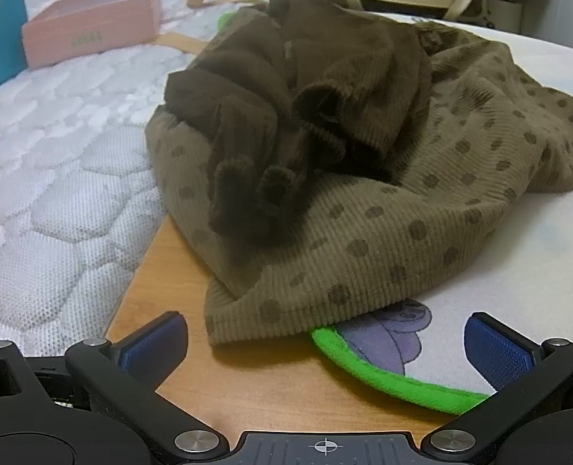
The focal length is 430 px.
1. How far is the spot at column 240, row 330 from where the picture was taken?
18.8 centimeters
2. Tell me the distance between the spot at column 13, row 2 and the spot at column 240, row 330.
58.1 centimeters
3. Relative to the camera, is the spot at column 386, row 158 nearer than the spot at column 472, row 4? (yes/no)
yes
